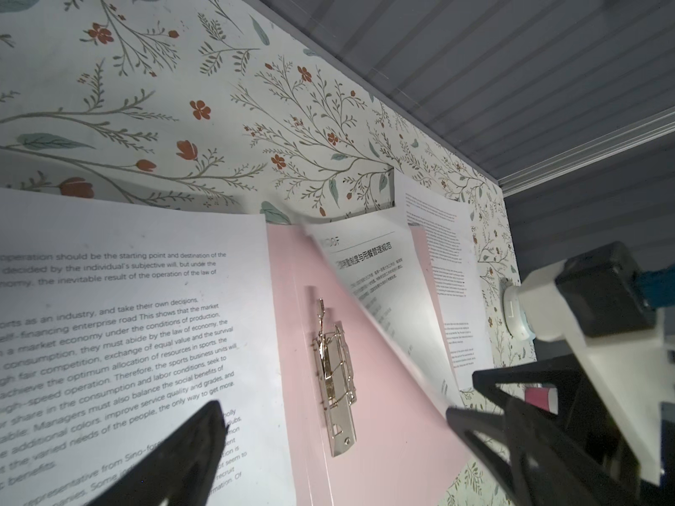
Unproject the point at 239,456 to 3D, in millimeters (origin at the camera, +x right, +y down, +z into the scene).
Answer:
(-67, 133, 207)

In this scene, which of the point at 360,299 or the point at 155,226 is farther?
the point at 360,299

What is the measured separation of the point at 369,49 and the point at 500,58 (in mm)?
205

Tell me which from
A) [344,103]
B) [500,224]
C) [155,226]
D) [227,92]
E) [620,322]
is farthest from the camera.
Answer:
[500,224]

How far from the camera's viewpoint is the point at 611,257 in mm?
110

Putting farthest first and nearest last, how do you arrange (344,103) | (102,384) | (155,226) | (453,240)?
(453,240), (344,103), (155,226), (102,384)

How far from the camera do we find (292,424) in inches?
9.28

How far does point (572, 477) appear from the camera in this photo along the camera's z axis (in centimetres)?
6.0

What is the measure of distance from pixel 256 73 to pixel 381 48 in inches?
8.35

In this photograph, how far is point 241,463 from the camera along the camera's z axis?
0.206m

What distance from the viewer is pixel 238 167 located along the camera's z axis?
0.865 ft

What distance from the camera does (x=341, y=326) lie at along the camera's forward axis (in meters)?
0.280

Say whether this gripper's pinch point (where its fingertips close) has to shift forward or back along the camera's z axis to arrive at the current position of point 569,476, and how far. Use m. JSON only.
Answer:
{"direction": "back", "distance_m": 0.033}

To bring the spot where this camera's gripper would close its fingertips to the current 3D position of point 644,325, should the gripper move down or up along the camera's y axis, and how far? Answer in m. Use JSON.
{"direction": "up", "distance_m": 0.023}

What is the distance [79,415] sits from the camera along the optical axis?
0.553ft

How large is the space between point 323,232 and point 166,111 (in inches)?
6.24

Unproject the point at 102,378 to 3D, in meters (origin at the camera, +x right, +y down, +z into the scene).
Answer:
(-0.134, 0.067, 0.177)

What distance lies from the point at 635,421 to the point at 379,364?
0.209 metres

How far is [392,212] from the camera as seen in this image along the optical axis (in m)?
0.389

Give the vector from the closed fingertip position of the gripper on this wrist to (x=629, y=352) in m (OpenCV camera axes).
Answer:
(0.117, -0.011, 0.016)

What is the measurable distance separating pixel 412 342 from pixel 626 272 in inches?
9.76

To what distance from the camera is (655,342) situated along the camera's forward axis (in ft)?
0.348

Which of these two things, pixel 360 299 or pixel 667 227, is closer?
pixel 360 299

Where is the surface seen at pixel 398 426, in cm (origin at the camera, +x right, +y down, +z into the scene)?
(6.6, 17.2, 29.6)

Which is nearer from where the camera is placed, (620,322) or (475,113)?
(620,322)

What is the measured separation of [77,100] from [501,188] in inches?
33.73

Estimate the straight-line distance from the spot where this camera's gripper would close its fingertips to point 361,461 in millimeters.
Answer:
212
